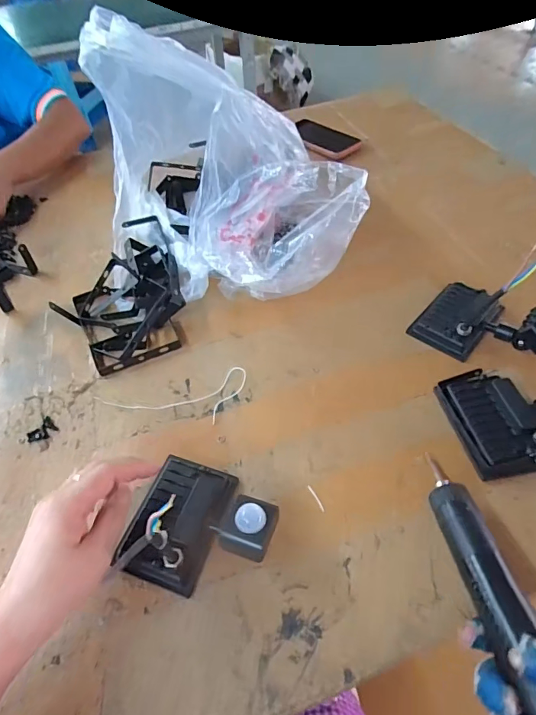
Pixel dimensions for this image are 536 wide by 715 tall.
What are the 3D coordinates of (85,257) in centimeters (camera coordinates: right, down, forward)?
(-28.0, -15.3, 66.2)

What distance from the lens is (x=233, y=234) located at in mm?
573

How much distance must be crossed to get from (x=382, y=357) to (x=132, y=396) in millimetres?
298

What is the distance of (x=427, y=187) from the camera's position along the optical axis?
717mm

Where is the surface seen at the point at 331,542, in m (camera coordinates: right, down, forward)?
(0.055, 0.160, 0.376)

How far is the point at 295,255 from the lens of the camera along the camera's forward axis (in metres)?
0.471

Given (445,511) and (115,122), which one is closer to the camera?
(445,511)

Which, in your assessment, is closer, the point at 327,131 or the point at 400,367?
the point at 400,367

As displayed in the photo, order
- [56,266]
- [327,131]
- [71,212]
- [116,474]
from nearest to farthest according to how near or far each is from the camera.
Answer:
[116,474], [56,266], [71,212], [327,131]

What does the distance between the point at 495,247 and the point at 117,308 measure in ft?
1.768

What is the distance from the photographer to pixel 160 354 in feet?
1.719

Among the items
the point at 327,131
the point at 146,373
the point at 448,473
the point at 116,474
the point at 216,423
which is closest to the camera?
the point at 116,474

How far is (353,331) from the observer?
22.08 inches

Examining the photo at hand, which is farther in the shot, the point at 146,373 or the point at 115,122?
the point at 115,122

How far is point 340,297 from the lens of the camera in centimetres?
60.3

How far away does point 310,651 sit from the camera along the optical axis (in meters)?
0.326

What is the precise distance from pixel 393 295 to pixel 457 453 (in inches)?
10.12

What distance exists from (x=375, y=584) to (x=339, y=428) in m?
0.148

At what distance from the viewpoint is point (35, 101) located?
0.856 meters

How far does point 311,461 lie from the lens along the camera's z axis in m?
0.422

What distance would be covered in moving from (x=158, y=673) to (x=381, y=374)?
354 millimetres

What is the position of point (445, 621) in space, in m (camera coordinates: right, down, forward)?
(0.135, 0.200, 0.331)

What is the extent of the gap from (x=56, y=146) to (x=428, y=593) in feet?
2.897
